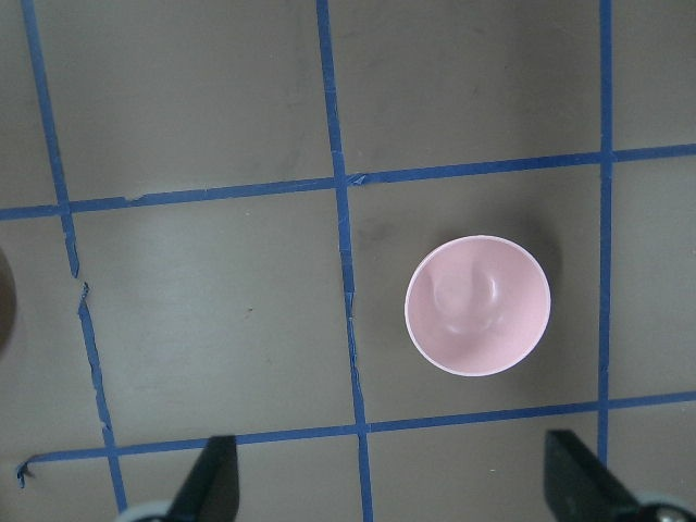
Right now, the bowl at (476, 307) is 13 inches from the gripper tips.
